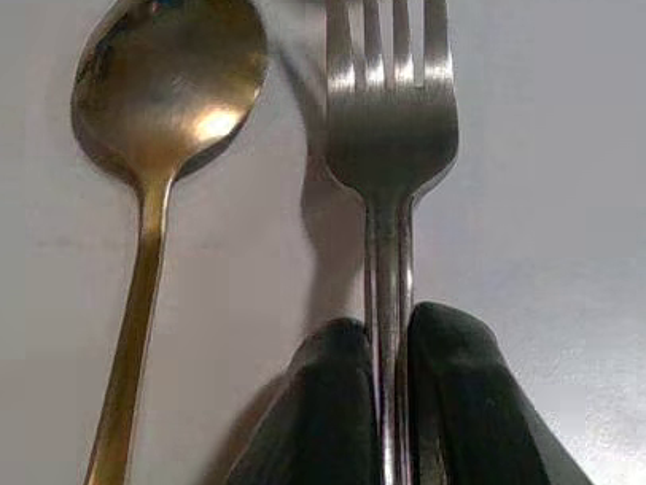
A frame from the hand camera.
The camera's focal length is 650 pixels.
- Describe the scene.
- A gold-toned spoon and a silver fork lie side by side on a pale surface. Two dark gripper fingers reach in from the bottom, on either side of the fork's handle. Soft shadows fall across the surface.
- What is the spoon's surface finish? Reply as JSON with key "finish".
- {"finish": "shiny"}
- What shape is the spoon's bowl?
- Rounded oval
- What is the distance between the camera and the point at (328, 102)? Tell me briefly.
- Looks like 12.5 cm.
